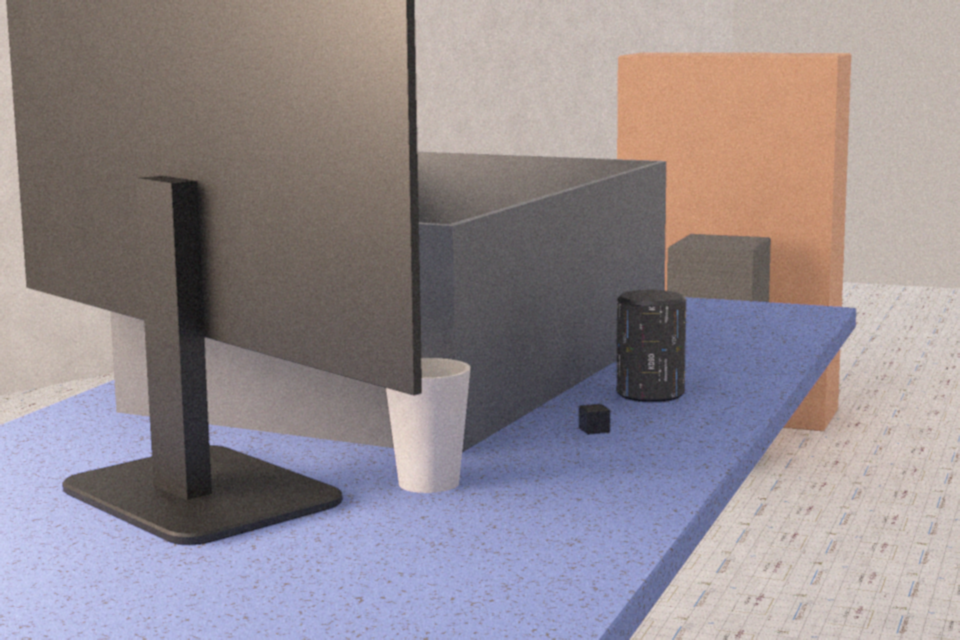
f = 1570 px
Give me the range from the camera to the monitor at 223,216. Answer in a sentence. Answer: The z-distance from the camera to the monitor at 223,216 is 1.28 m.
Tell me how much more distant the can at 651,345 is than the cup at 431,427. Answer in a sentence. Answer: Relative to the camera, the can at 651,345 is deeper than the cup at 431,427 by 0.30 m.
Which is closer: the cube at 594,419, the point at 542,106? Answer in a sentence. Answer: Out of the cube at 594,419 and the point at 542,106, closest to the camera is the cube at 594,419.
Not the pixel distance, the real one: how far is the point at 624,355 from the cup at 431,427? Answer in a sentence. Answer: The distance separating the point at 624,355 and the cup at 431,427 is roughly 0.37 m.
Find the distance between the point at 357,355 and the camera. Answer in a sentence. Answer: In camera coordinates, the point at 357,355 has a depth of 1.17 m.
